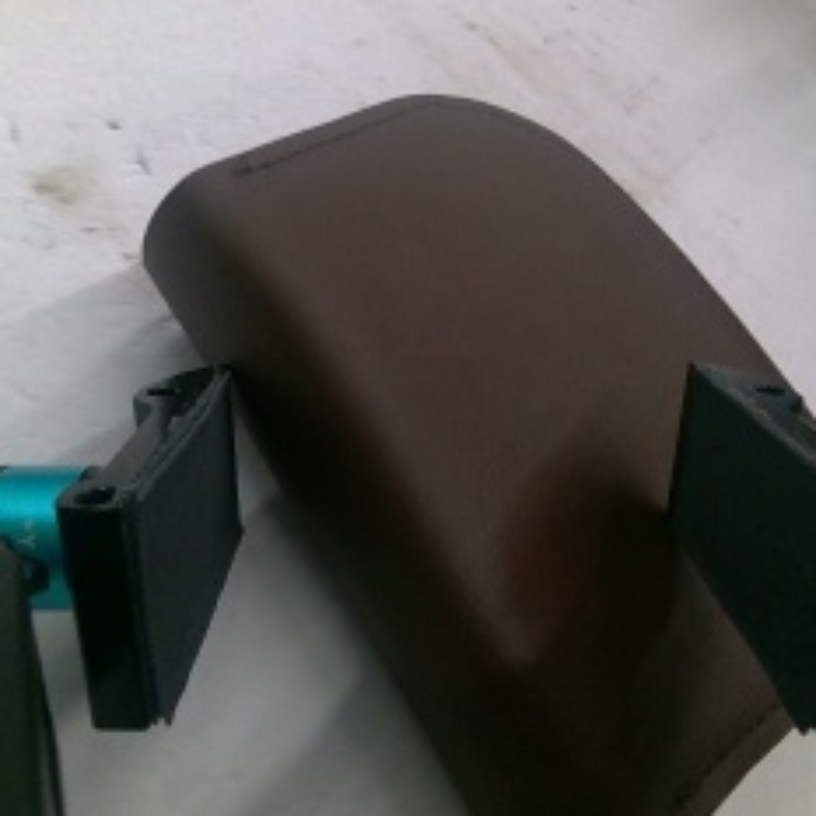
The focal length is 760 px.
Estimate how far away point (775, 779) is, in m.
0.125
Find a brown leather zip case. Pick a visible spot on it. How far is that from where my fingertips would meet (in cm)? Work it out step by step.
Where the fingertips would meet: pixel (458, 456), depth ≈ 11.2 cm
Brown leather zip case: pixel (457, 316), depth ≈ 10.1 cm
Ahead = object depth − fingertip depth = 10.1 − 11.2 = -1.1 cm
Right of the fingertips ≈ -0.1 cm
Down from the fingertips ≈ -1.9 cm
Total distance = √(ahead² + right² + down²) = √((-1.1)² + (-0.1)² + (-1.9)²) = 2.2 cm
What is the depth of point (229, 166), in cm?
9.7
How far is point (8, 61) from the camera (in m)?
0.133
